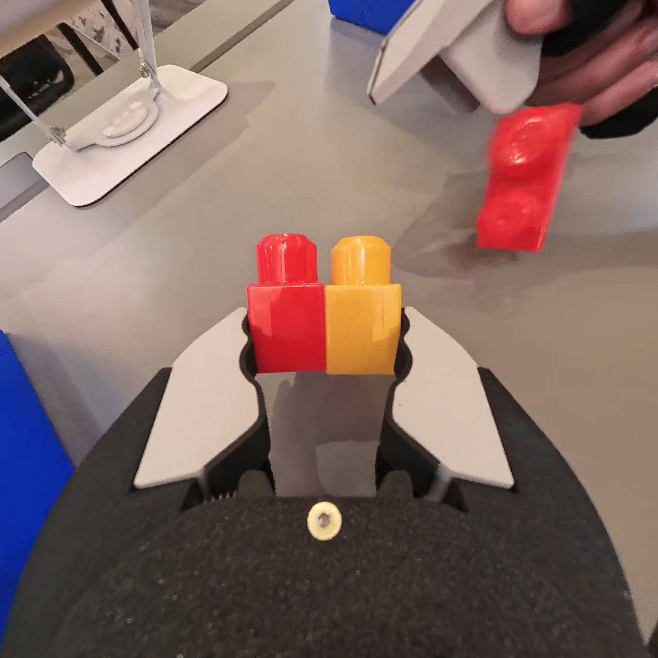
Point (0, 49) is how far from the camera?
About 194 millimeters.
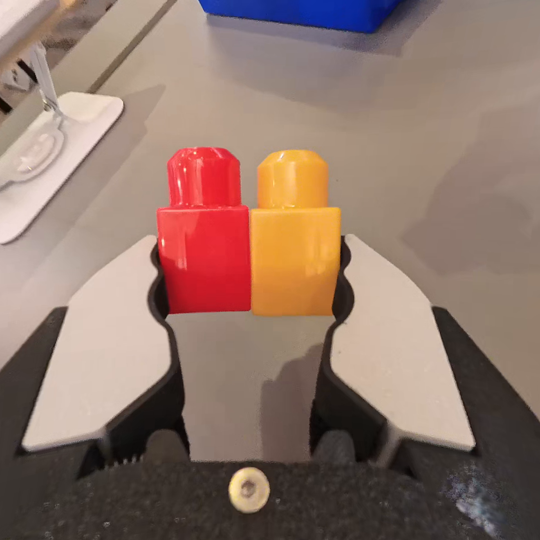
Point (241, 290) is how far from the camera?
About 118 millimeters.
